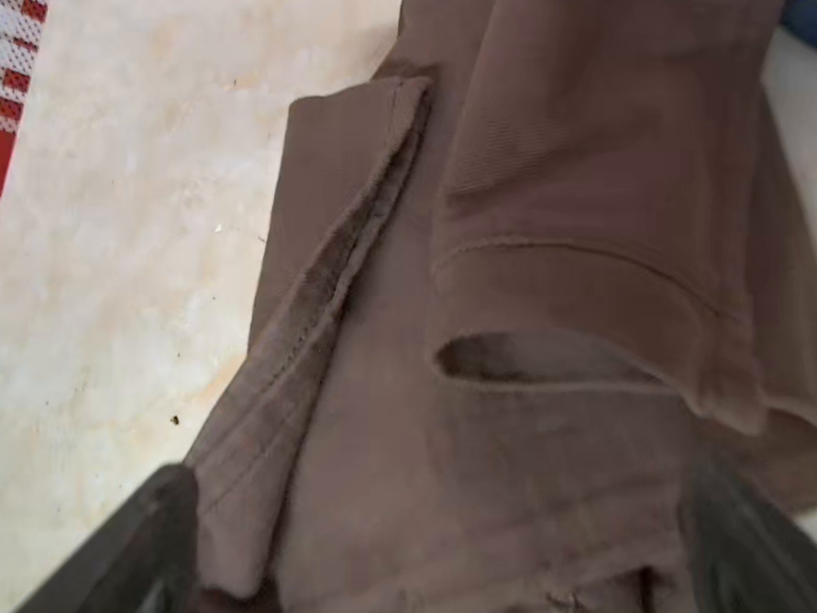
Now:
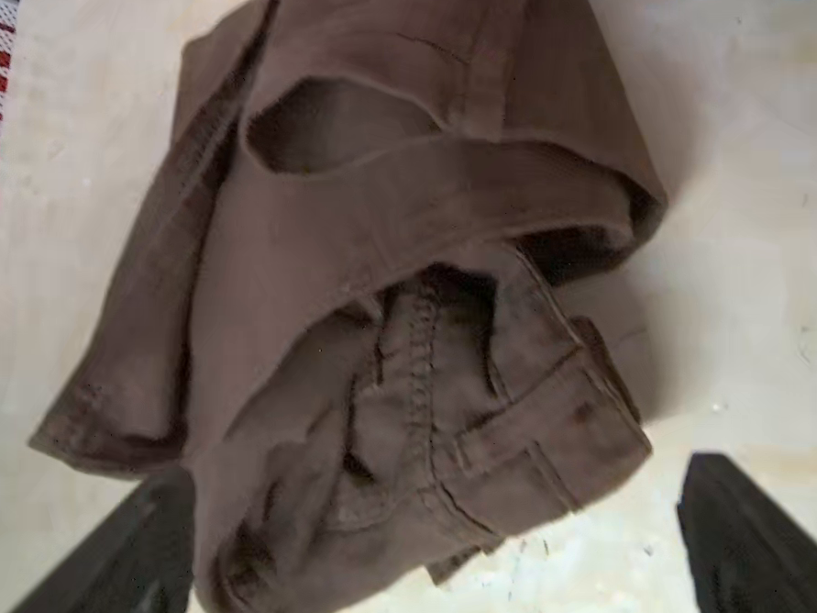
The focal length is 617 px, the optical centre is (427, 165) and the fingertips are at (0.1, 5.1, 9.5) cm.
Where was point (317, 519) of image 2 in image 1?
out of view
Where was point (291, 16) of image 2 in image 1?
[472, 156]
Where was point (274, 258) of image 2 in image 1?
[439, 486]
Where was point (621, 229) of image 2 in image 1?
out of view
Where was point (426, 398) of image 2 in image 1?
out of view
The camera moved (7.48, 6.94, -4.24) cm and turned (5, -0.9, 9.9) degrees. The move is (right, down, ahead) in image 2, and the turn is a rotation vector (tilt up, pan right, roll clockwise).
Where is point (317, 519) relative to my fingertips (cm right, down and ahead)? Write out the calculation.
In image 1: out of view, so can't triangulate
Depth ≈ 24.7 cm
Right of the camera ≈ -4.4 cm
Down from the camera ≈ 13.2 cm
Offset = (right, down, depth) − fingertips = (-4.4, 13.2, 24.7) − (0.1, 5.1, 9.5) = (-4.5, 8.1, 15.2) cm
If I closed now, would that point be between the fingertips? no
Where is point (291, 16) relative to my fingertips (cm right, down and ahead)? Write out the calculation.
In image 1: (472, 156)
Lens distortion: small
With the camera's turn undone = (472, 156) rotated by (-5, 0.9, -9.9) degrees = (484, 201)
Parallax in x = 484 − 291 = 193 px
Pixels from centre = 484 − 427 = 57 px
Depth = (focal length × move right − pixels from centre × move ahead) ÷ parallax = (617 × 7.48 − 57 × (-4.24)) ÷ 193 = (4615.16 − (-241.68)) ÷ 193 = 4856.84 ÷ 193 = 25.2 cm
Right of the camera ≈ -5.6 cm
Down from the camera ≈ -5.7 cm
Offset = (right, down, depth) − fingertips = (-5.6, -5.7, 25.2) − (0.1, 5.1, 9.5) = (-5.7, -10.8, 15.7) cm
If I closed now, would that point be between the fingertips? no
